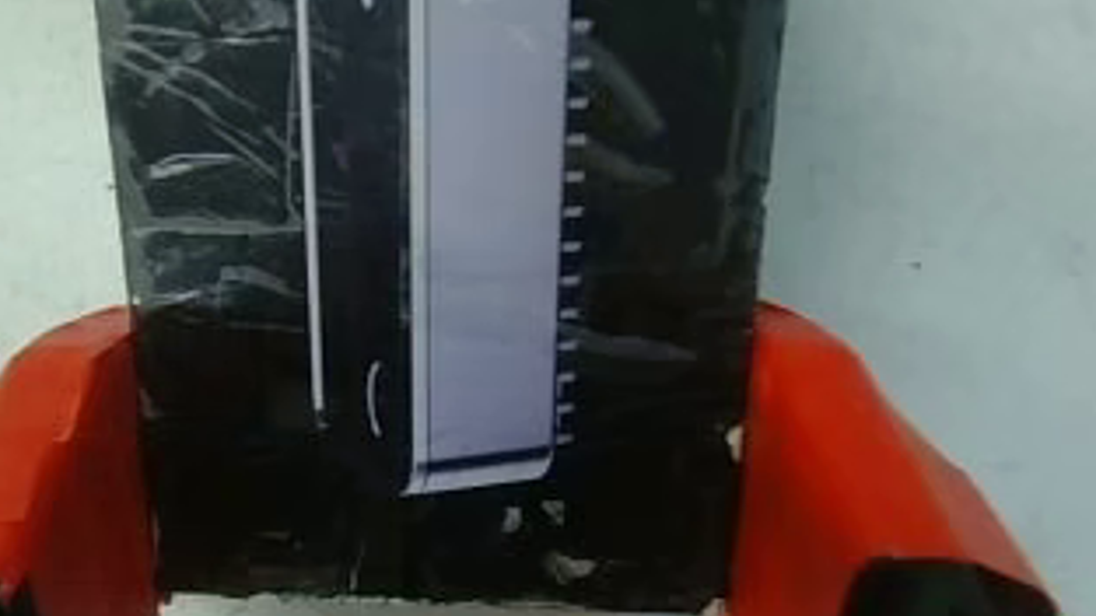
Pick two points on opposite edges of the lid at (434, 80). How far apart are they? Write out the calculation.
True size ≈ 6.3 cm
Opposite edges: (106, 80), (772, 80)
Size in pixels = 772 - 106 = 666 px
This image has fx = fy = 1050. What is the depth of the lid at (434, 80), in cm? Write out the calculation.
Depth = focal length * true size / size in pixels = 1050 * 6.3 / 666 = 9.9 cm
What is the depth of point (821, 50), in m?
0.172
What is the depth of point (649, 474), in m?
0.110
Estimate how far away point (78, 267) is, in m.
0.163
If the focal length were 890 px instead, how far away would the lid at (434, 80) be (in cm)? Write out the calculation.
Depth = focal length * true size / size in pixels = 890 * 6.3 / 666 = 8.4 cm
